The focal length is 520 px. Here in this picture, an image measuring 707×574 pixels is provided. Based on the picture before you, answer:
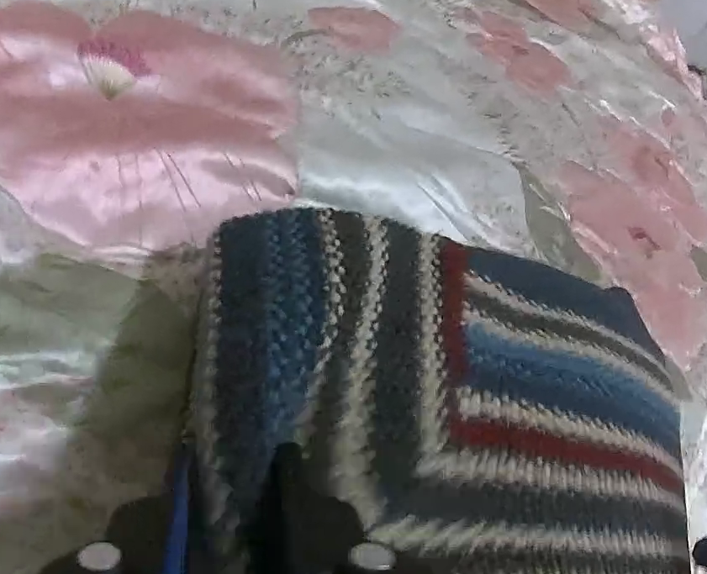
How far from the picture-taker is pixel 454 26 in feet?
1.504

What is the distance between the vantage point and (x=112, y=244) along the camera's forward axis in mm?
178

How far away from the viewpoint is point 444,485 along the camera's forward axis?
0.465 feet

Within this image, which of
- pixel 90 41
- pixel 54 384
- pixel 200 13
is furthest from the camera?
pixel 200 13

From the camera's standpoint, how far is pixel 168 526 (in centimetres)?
8.0

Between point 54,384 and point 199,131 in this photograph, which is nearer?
point 54,384

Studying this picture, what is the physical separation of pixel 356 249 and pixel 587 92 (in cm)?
52.7

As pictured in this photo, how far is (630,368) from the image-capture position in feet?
0.694

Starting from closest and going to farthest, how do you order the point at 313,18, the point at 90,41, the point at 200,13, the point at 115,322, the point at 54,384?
1. the point at 54,384
2. the point at 115,322
3. the point at 90,41
4. the point at 200,13
5. the point at 313,18

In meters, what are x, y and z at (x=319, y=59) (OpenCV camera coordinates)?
(-0.016, -0.145, 0.308)

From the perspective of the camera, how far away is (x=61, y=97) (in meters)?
0.196

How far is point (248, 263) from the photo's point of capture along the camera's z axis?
0.172m

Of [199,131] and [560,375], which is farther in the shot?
[199,131]

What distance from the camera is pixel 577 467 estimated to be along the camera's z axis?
0.540 ft

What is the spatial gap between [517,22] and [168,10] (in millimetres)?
467

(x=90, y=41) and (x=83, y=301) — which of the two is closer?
(x=83, y=301)

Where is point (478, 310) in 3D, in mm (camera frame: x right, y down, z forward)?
(48, 8, 193)

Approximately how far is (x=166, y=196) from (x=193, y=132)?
0.138 ft

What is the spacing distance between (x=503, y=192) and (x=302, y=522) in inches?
11.66

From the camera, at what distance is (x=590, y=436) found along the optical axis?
0.176 m

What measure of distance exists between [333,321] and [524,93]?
0.396 meters

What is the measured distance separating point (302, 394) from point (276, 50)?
23.1 centimetres

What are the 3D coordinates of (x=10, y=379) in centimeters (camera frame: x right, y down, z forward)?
(-10.6, 2.8, 13.4)
